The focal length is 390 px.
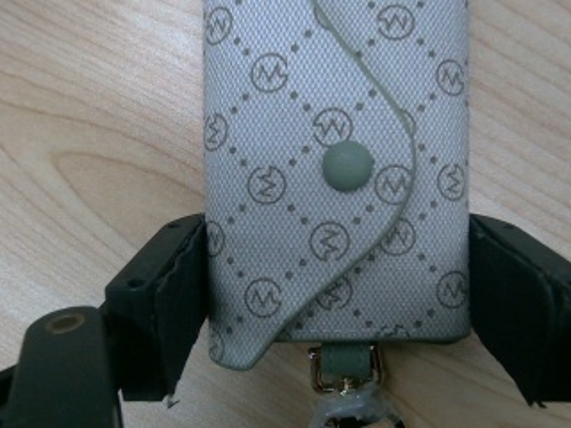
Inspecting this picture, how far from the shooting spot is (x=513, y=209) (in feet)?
0.342

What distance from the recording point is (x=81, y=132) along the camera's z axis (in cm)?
11.5

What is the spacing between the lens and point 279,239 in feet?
0.250

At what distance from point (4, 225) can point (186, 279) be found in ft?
0.250

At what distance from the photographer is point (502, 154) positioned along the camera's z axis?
105 mm

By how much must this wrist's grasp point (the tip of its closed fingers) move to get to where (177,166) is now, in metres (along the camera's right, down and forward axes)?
(-0.045, -0.020, 0.001)

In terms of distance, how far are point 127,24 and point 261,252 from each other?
8.3cm

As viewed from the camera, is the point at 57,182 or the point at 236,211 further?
the point at 57,182

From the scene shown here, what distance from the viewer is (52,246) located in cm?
11.6

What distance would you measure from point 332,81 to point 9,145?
100mm

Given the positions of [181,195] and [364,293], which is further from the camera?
[181,195]

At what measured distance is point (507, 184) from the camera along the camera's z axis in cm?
10.4

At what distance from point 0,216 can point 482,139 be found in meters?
0.141

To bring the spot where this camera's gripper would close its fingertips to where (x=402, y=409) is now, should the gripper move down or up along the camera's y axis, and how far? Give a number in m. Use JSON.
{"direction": "down", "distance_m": 0.048}

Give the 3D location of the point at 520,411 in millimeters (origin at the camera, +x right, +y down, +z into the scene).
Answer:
(65, 54, 103)

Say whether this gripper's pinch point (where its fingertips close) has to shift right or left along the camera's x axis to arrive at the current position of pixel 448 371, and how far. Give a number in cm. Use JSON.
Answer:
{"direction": "right", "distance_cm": 3.1}

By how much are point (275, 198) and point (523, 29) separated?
88 mm

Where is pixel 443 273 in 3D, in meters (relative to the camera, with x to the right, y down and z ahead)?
(0.032, 0.012, 0.077)

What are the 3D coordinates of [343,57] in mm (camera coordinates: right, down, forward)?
(11, -30, 74)

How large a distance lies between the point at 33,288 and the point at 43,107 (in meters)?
0.053

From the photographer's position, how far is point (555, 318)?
61mm

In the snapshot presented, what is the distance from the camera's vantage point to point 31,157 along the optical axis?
4.59 inches

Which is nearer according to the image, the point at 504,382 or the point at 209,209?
the point at 209,209

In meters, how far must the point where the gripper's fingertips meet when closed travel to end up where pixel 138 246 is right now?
0.056

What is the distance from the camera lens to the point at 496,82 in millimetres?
104
